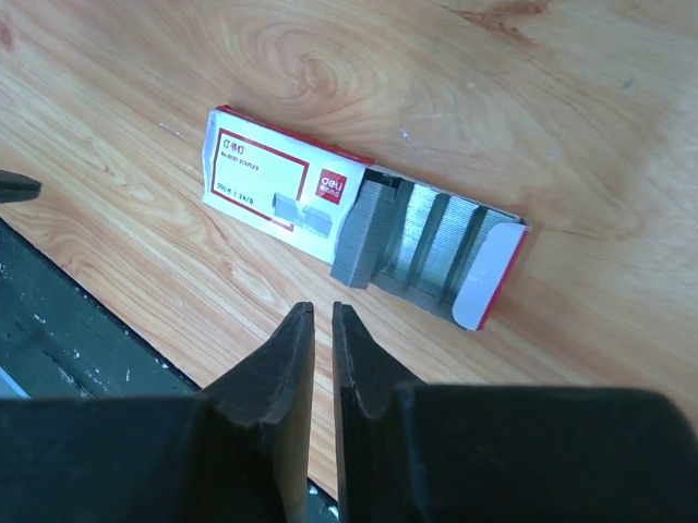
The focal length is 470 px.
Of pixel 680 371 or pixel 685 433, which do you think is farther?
pixel 680 371

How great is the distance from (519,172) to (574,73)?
0.030 m

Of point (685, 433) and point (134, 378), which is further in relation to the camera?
point (134, 378)

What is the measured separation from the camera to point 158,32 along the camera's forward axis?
7.60 inches

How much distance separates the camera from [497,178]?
146 millimetres

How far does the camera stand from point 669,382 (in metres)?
0.140

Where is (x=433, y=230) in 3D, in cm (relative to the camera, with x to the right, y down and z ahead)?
(2.8, -1.0, 15.5)

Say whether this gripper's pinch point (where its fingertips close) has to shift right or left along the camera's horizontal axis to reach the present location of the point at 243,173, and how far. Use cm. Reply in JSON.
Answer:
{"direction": "left", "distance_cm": 2.6}

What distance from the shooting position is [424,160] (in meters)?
0.155

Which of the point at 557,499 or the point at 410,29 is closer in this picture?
the point at 557,499

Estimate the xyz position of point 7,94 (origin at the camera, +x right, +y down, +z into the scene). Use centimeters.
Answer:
(-19.6, -9.6, 25.5)

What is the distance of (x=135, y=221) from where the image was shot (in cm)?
23.1

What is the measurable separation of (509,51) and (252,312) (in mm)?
142

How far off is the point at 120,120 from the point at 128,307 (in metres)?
0.101

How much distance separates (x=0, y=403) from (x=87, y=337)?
280 mm

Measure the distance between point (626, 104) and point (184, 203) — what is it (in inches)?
6.76

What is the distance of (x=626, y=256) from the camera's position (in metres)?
0.136

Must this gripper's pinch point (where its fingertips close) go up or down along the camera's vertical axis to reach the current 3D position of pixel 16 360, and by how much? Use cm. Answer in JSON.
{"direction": "down", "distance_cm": 5.4}

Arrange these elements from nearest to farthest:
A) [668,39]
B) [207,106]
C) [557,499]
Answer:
[557,499]
[668,39]
[207,106]

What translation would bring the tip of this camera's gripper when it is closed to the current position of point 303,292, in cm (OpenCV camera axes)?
(-0.4, -0.4, 4.4)

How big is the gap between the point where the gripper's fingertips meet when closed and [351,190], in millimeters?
45

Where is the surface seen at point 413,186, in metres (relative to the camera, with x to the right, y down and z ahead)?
(0.021, -0.024, 0.154)

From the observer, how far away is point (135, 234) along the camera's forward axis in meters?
0.234

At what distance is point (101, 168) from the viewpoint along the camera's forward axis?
0.232m

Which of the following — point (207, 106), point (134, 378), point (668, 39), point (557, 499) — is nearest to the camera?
point (557, 499)

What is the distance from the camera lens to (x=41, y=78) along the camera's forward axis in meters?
0.237

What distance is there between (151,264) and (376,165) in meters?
0.138
